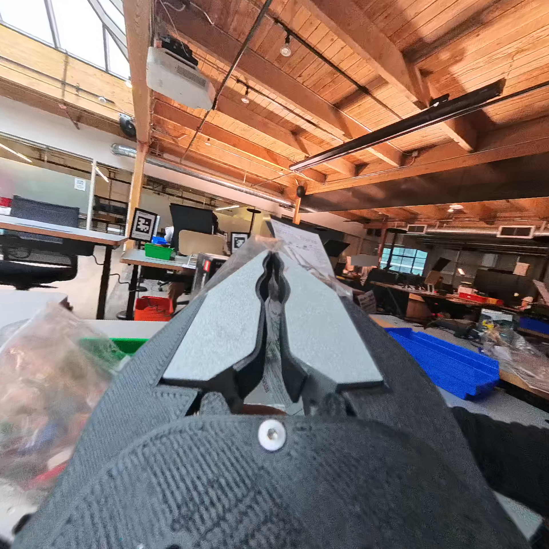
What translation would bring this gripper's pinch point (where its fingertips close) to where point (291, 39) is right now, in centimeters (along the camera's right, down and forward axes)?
(20.7, -278.4, 259.6)

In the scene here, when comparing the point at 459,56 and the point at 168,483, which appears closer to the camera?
the point at 168,483

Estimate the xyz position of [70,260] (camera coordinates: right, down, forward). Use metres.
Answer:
(-1.770, -0.118, 2.001)

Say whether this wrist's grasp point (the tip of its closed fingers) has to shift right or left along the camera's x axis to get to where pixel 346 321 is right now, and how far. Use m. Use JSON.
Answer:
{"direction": "right", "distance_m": 0.026}

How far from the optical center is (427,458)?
48 millimetres

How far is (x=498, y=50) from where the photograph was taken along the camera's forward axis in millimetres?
2394

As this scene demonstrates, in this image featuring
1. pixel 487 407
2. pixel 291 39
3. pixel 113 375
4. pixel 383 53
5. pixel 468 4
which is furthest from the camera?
pixel 291 39

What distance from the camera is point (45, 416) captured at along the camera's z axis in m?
0.154

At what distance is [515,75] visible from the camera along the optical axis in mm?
2632

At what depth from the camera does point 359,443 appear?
1.91 inches

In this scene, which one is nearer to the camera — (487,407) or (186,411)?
(186,411)

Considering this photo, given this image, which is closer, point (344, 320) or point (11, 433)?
point (344, 320)

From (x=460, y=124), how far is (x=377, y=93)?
1.328 m

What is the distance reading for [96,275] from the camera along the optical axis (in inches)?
139.80

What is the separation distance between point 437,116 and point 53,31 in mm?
7072

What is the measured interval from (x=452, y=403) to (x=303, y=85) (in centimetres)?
423.2

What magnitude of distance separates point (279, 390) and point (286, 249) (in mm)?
734

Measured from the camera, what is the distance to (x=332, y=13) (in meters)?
2.128

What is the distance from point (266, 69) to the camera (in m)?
3.131

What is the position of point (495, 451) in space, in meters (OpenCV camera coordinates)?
(0.349, 0.279, 0.363)

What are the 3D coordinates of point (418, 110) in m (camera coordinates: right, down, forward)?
(2.183, -2.488, 3.500)

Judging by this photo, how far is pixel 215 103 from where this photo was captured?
300.3 centimetres

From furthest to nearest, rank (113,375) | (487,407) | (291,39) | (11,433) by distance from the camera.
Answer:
(291,39) → (487,407) → (113,375) → (11,433)

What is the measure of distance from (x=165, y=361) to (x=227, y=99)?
17.004 feet

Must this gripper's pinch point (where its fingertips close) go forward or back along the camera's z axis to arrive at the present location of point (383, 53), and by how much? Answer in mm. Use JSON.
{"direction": "forward", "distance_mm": 2340}

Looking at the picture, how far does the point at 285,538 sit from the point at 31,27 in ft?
26.091

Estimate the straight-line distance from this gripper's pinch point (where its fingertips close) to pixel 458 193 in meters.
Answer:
5.073
